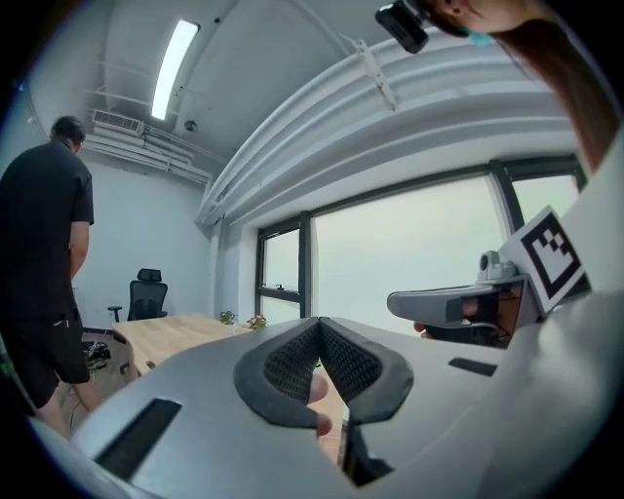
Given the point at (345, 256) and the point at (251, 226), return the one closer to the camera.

point at (345, 256)

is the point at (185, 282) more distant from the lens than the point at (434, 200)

Yes.

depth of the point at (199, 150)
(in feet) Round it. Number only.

6

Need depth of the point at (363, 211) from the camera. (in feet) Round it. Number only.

4

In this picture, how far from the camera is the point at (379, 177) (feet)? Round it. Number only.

3

